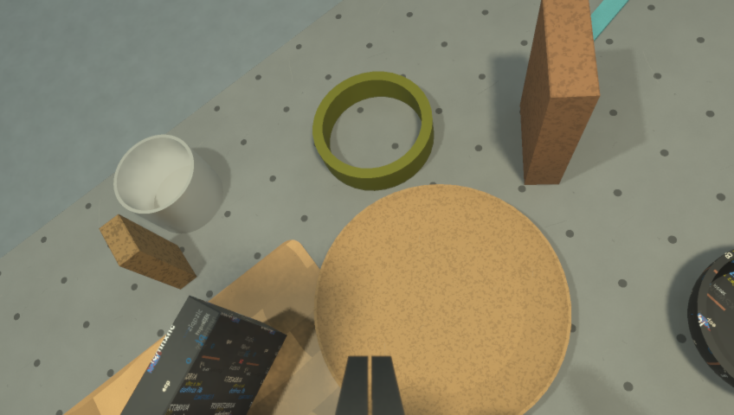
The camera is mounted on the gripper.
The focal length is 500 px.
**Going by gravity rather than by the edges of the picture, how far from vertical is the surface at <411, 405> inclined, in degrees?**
66

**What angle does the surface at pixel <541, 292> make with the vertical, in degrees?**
65

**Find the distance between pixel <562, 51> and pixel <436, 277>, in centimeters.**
16.3

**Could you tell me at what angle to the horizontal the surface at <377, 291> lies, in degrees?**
0

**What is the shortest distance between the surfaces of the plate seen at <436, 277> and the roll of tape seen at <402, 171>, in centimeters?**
1.2

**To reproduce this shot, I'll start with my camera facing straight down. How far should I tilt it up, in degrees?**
23

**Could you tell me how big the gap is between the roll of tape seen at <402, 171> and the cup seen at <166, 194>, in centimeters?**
8.5

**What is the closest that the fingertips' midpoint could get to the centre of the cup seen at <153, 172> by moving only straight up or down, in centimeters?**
23.6

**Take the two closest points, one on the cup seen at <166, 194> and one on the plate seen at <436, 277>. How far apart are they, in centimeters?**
10.6

